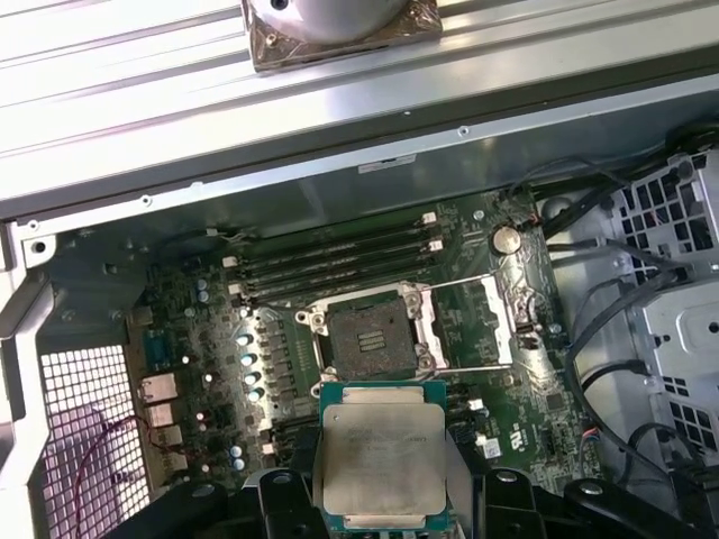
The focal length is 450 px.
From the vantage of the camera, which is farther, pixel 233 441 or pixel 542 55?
pixel 542 55

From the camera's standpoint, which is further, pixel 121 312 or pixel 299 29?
pixel 299 29

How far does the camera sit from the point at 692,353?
0.24 metres

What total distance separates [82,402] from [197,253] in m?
0.13

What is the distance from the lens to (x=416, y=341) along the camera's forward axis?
0.32m

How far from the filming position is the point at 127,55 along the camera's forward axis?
1.220 ft

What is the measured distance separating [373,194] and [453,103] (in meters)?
0.10

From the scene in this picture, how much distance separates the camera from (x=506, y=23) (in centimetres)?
36.3

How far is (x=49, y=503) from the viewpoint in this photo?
205mm

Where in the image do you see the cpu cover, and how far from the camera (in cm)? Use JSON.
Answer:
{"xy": [502, 338], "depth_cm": 32.7}

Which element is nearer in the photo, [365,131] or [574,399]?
[365,131]

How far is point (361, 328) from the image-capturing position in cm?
32.7

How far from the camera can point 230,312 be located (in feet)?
1.09

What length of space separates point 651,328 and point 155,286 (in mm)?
330

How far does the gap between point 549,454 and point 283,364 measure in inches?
8.01

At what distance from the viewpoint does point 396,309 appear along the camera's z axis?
0.33 m

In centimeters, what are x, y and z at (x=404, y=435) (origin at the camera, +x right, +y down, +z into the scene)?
(1.7, 5.7, 15.7)

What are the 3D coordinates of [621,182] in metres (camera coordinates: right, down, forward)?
(0.192, -0.067, 0.320)
